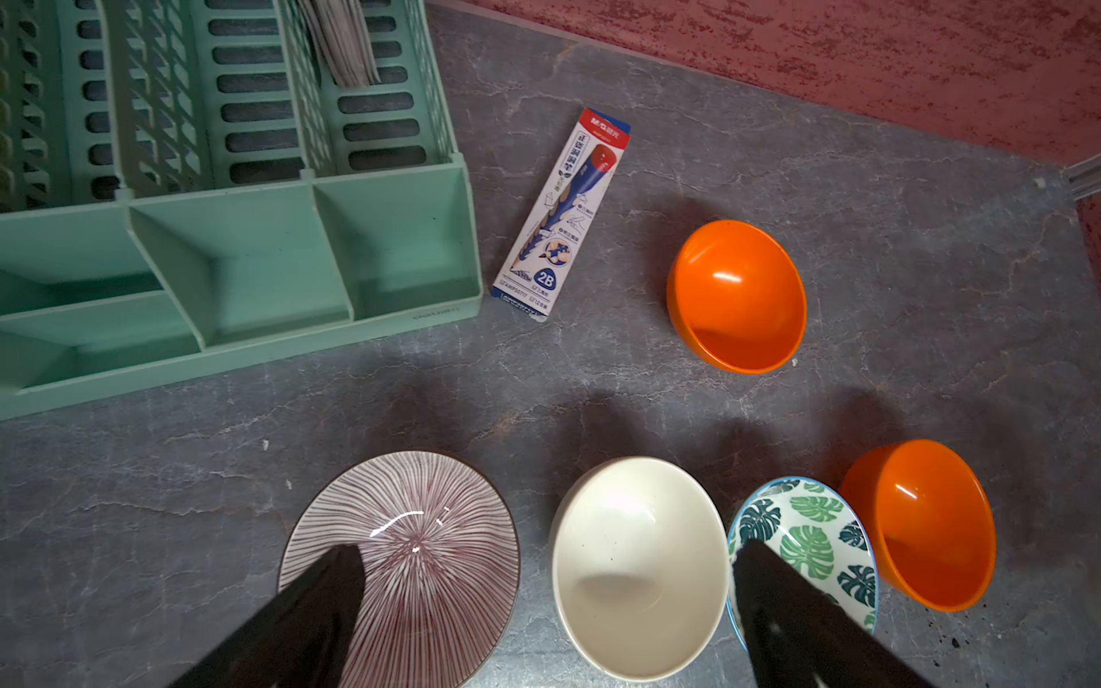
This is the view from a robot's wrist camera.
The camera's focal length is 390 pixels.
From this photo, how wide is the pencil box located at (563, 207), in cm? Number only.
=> 4.7
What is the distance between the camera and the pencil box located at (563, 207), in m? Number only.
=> 0.316
